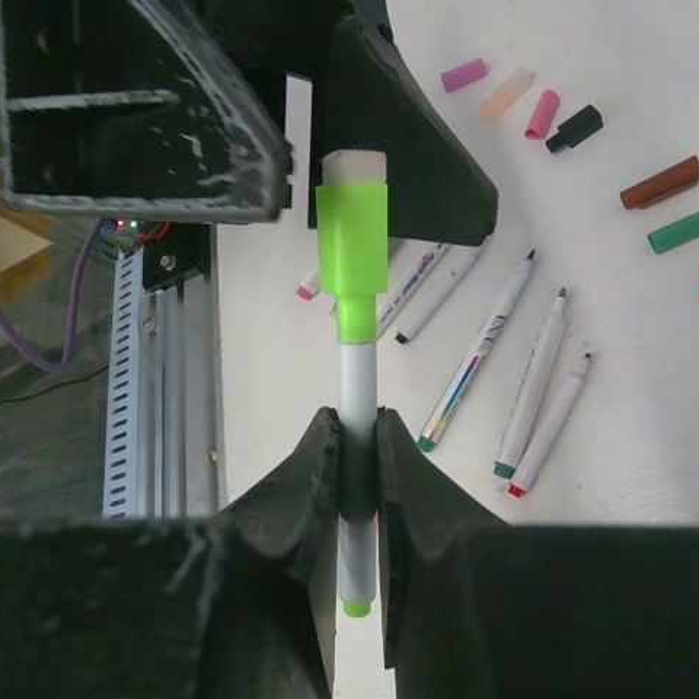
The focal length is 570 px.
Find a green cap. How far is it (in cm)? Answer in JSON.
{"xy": [692, 226], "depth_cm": 29.6}
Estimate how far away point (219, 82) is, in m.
0.103
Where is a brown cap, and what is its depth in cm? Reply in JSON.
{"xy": [682, 175], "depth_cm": 30.5}
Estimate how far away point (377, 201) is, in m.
0.119
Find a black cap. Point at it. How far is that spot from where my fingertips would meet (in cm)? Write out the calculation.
Where the fingertips would meet: pixel (360, 420), depth ~ 14.9 cm
Black cap: pixel (586, 123), depth ~ 33.9 cm
Forward = object depth - fingertip depth = 33.9 - 14.9 = 19.0 cm
Right of the fingertips ~ 13.4 cm
Down from the fingertips ~ -15.7 cm
Distance = sqrt(forward**2 + right**2 + down**2) = sqrt(19.0**2 + 13.4**2 + (-15.7)**2) = 28.1 cm
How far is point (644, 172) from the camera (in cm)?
32.4
